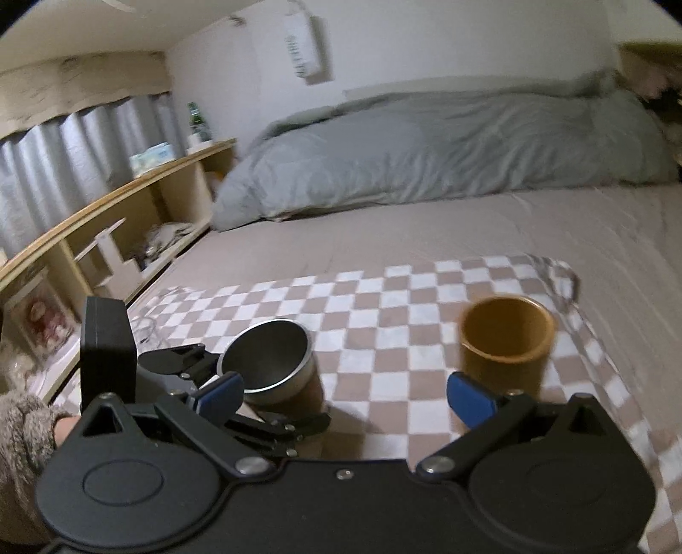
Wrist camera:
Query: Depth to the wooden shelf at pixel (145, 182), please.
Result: 82.4 cm.
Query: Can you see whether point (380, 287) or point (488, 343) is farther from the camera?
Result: Point (380, 287), it's more distant.
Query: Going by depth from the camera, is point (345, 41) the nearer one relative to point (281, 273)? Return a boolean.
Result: False
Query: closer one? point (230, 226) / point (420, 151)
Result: The nearer one is point (420, 151).
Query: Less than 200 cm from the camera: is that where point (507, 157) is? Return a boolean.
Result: True
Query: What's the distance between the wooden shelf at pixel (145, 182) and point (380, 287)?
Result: Just about 85.8 cm.
